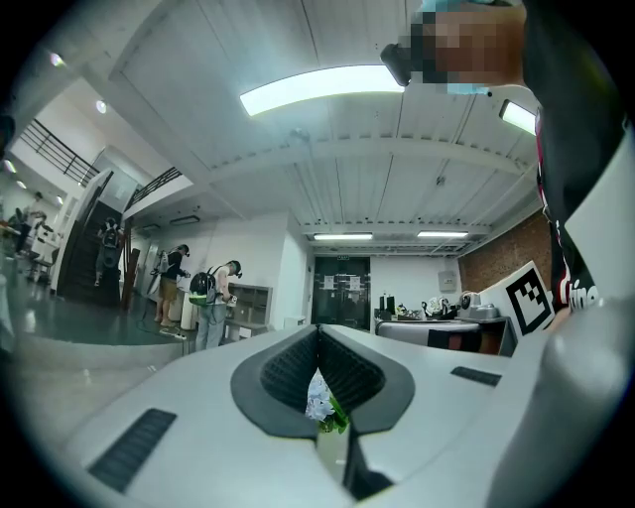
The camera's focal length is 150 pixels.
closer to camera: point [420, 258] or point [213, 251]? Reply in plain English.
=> Point [213, 251].
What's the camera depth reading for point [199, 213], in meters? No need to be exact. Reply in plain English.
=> It's 3.3 meters away.
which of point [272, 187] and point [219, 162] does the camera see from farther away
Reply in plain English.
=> My answer is point [272, 187].
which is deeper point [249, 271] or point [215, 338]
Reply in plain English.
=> Point [249, 271], by depth.
